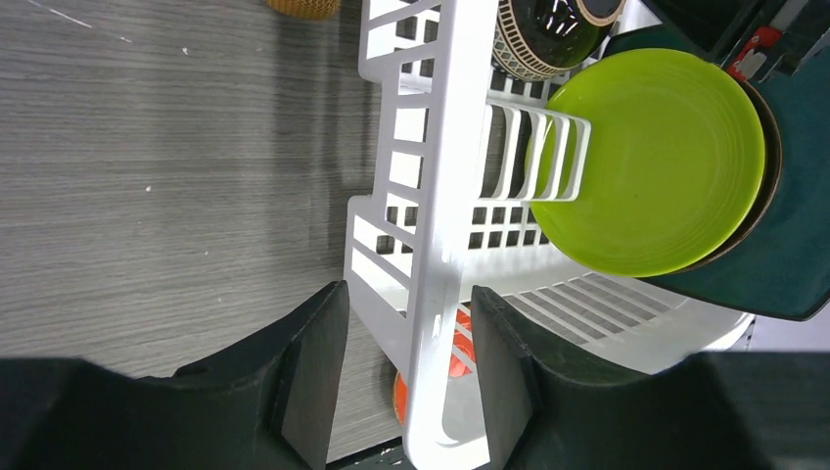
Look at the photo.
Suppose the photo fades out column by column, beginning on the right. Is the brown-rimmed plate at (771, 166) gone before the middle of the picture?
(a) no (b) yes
b
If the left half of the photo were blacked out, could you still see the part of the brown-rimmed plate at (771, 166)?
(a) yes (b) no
a
